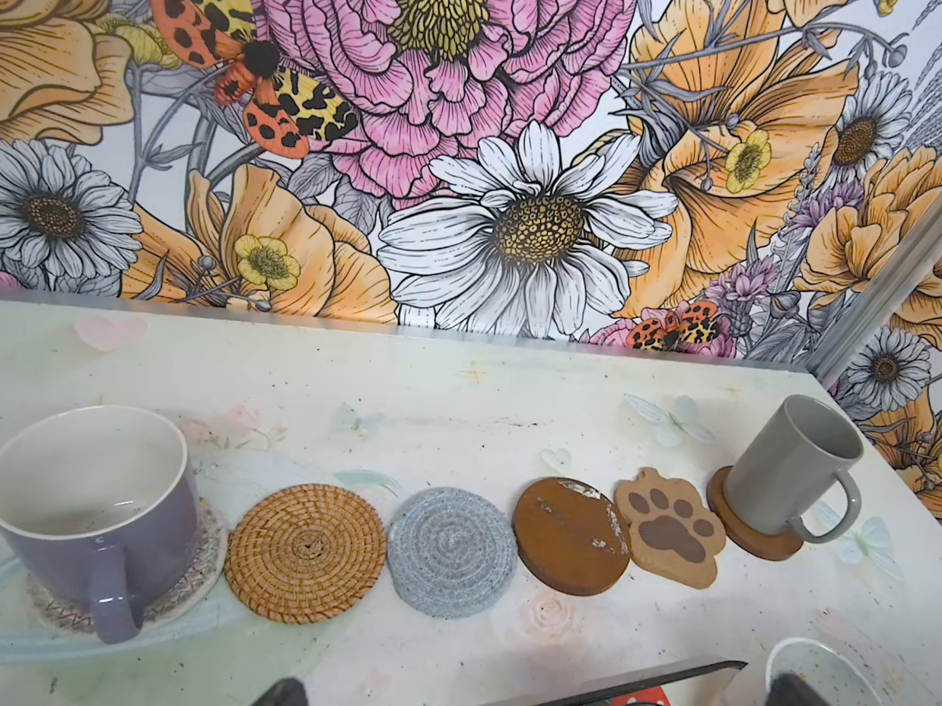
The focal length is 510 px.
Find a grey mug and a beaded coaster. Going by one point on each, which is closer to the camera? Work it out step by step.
Grey mug: pixel (804, 450), depth ≈ 46.2 cm
Beaded coaster: pixel (449, 545), depth ≈ 41.3 cm
Compare the depths: 41.3 < 46.2
Answer: beaded coaster
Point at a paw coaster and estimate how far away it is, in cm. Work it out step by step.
Position in the image: (677, 536)
Edges: (617, 507), (723, 547)
Apparent span = √((723 − 617)² + (547 − 507)²) = 113 px
True span ≈ 11.5 cm
Depth = focal length × true span / apparent span = 510 × 11.5 / 113 = 51.9 cm
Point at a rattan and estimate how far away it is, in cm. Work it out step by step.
Position in the image: (307, 545)
Edges: (305, 484), (305, 622)
Apparent span = 622 − 484 = 138 px
True span ≈ 10.5 cm
Depth = focal length × true span / apparent span = 510 × 10.5 / 138 = 38.8 cm
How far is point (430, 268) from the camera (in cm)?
58.5
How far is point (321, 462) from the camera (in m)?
0.437
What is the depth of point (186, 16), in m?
0.392
